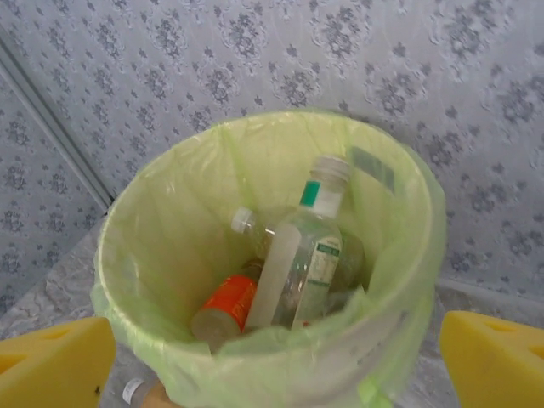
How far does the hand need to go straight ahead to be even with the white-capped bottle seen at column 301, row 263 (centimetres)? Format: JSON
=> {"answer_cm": 19.6}
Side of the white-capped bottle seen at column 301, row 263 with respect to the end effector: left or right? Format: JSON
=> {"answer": "right"}
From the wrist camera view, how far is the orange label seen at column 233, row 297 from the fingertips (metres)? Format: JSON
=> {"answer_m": 0.292}
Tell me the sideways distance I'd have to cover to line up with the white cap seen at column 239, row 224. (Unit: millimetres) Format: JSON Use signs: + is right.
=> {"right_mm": -43}
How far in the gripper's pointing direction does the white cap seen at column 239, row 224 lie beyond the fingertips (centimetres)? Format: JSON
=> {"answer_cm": 30.0}
